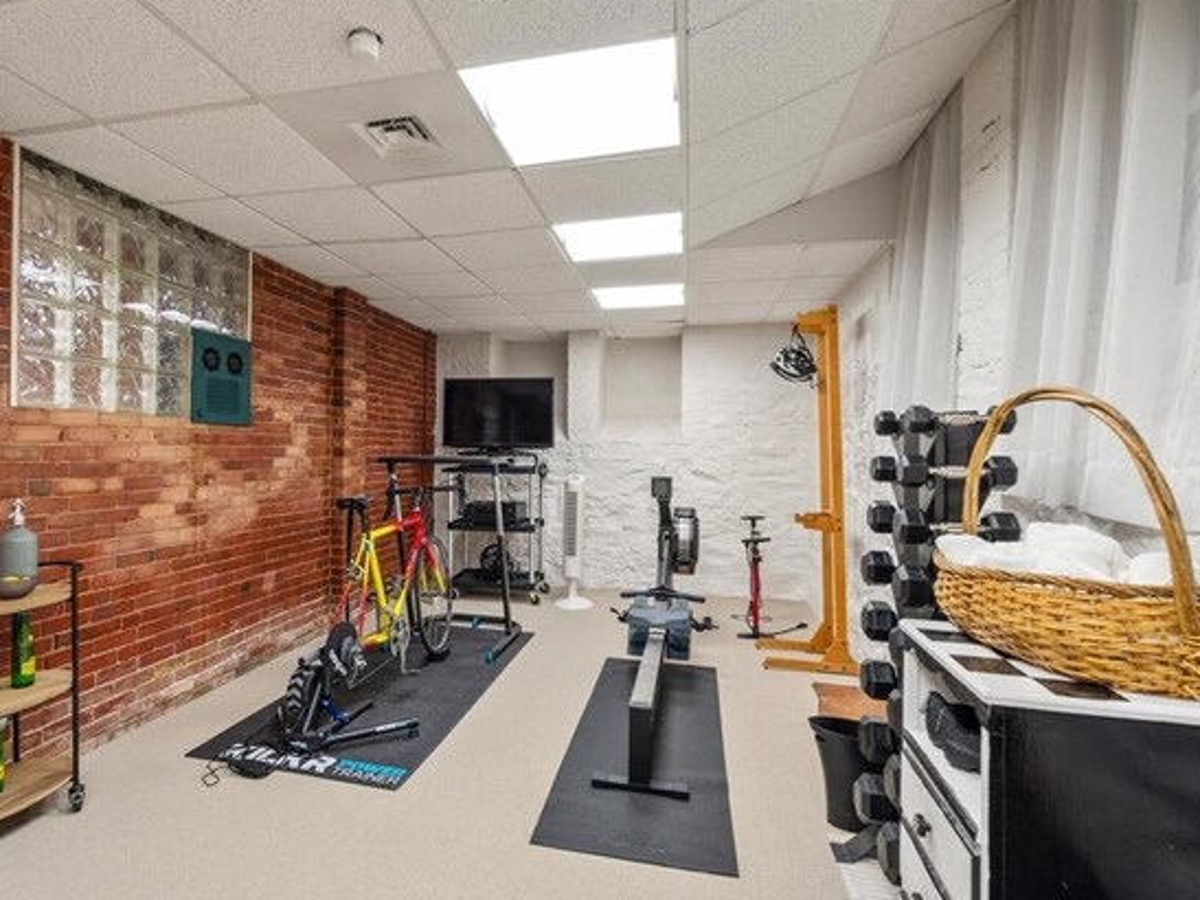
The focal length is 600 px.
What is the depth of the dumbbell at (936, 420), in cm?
172.0
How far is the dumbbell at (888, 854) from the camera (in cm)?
159.8
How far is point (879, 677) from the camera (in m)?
1.65
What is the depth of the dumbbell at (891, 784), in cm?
149.6
